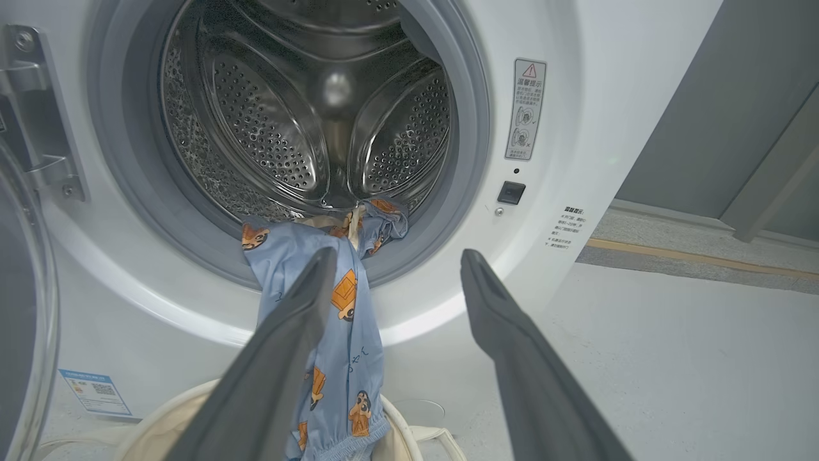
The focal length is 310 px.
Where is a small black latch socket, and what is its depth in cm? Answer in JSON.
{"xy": [512, 191], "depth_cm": 31.4}
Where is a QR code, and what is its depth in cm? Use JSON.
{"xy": [103, 390], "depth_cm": 38.5}
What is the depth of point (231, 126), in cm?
57.1
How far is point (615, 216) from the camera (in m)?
1.433
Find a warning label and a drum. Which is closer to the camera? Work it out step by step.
Warning label: pixel (528, 108), depth ~ 27.1 cm
Drum: pixel (319, 115), depth ~ 58.0 cm
Comparison: 27.1 < 58.0
Closer to the camera: warning label
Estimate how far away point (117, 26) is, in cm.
20.6
